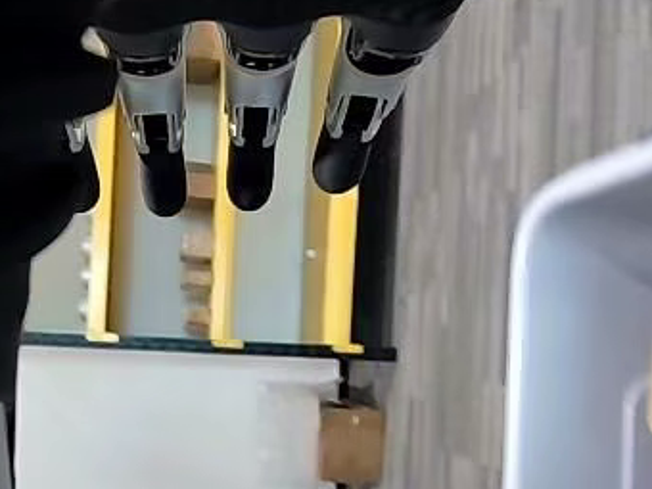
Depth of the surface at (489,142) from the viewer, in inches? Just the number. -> 50.8
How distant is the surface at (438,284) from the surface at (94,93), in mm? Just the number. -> 1372
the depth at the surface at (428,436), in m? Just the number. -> 1.376
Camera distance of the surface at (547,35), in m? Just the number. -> 1.178
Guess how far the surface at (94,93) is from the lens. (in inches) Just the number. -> 2.4
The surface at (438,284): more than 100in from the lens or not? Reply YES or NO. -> NO
